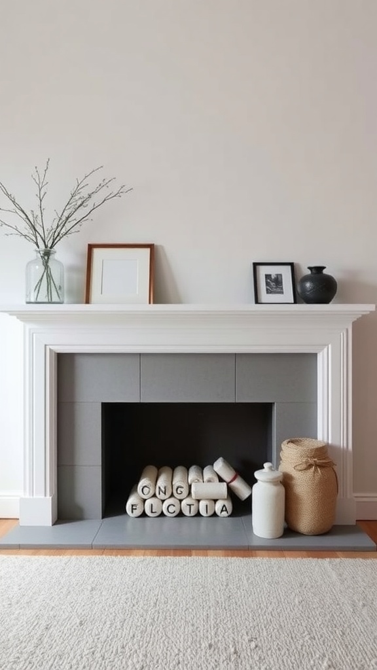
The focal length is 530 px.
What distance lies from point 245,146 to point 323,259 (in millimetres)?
712

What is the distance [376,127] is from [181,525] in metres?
2.22

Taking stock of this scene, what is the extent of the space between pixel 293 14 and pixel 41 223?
66.3 inches

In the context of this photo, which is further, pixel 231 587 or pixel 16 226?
pixel 16 226

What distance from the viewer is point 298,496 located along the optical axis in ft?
7.93

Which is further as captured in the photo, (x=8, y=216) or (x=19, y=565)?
(x=8, y=216)

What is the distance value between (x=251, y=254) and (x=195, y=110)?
80 cm

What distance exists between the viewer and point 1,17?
2.77 m

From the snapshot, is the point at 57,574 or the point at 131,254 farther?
the point at 131,254

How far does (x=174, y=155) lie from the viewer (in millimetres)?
2768

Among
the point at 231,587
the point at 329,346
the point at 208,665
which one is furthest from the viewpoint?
the point at 329,346

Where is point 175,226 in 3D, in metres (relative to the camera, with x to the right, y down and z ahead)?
(-0.07, -0.56, 2.77)

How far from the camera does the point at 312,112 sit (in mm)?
2754

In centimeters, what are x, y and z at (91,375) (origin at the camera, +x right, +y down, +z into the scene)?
(-47, 20, 262)

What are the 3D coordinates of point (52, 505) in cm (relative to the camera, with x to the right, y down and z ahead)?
(-65, 82, 257)

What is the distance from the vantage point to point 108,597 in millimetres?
1905

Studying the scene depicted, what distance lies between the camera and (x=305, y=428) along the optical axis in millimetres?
2621

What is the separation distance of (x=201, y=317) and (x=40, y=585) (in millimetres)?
1299

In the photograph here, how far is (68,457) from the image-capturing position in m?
2.63

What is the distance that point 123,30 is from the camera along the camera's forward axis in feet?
9.10

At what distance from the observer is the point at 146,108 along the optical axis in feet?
9.09

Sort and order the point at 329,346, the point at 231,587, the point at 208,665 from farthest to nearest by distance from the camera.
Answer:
the point at 329,346, the point at 231,587, the point at 208,665

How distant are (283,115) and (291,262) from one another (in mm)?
763
